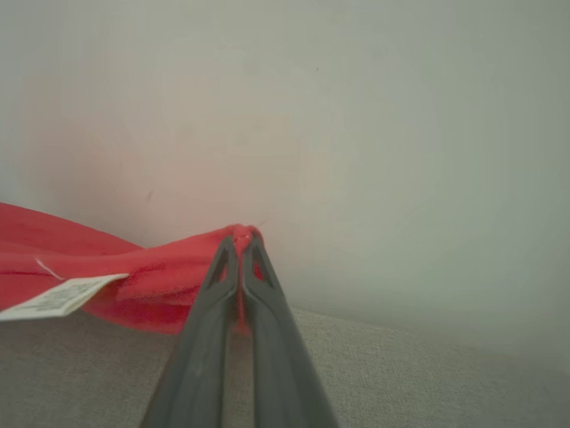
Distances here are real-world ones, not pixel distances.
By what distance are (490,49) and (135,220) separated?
0.40 meters

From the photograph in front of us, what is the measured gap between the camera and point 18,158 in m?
0.34

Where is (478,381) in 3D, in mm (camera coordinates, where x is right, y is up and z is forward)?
(151, -130, 227)

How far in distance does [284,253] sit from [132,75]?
25.7cm

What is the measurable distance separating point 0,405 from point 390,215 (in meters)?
0.35

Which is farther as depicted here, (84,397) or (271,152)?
(271,152)

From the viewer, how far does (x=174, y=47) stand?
0.27 meters

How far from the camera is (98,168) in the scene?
33.7 centimetres

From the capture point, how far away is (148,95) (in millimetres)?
294

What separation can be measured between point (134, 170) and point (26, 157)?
0.504 feet

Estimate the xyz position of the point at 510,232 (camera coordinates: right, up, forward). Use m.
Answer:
(0.235, -0.020, 0.322)

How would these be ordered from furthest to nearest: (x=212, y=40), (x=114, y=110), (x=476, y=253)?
1. (x=476, y=253)
2. (x=114, y=110)
3. (x=212, y=40)

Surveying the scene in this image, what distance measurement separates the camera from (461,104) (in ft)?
0.90

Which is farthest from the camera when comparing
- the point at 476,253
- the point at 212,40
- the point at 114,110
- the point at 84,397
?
the point at 476,253

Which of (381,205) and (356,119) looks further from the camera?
(381,205)

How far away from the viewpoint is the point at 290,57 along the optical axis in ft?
0.89

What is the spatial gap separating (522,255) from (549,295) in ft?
0.23

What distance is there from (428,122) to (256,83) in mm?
161

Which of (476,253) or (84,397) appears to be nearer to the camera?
(84,397)

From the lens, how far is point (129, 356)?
17.3 cm

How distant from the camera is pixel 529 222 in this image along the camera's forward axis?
0.32 metres

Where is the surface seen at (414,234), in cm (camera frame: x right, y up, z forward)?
(14.2, -2.3, 33.6)

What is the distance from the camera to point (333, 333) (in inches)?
9.43
